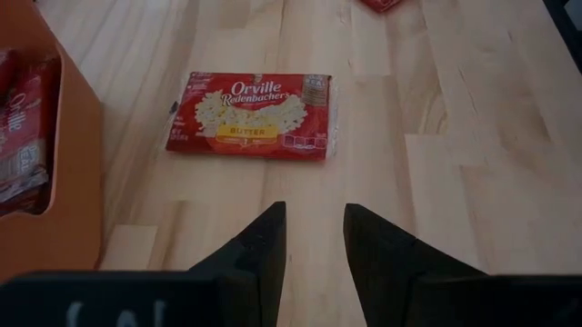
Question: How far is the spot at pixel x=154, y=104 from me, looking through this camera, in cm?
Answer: Somewhere near 32.8 cm.

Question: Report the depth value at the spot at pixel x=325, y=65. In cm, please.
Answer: That's 34.2 cm.

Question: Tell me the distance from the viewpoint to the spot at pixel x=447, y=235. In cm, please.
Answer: 24.4 cm or so.

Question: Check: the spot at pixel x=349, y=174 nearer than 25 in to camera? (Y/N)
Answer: Y

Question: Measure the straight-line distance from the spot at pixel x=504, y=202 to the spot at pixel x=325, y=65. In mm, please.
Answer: Approximately 227 mm.

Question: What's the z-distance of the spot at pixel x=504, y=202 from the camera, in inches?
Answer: I'd estimate 10.1 in.

